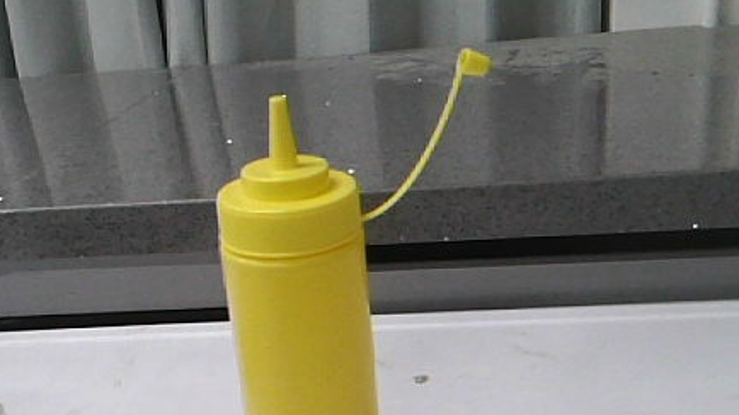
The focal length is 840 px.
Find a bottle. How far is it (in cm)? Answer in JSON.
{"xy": [293, 262], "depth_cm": 33.4}
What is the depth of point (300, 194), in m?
0.34
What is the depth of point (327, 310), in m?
0.35
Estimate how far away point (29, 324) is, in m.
0.64
